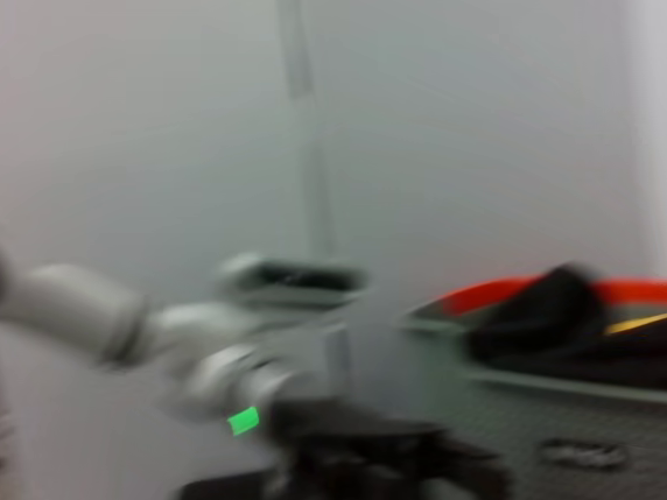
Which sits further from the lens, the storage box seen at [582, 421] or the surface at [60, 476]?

surface at [60, 476]

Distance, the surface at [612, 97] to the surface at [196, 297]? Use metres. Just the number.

0.513

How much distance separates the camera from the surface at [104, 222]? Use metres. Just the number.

0.777

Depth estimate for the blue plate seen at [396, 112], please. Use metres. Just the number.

Can't see any blue plate.

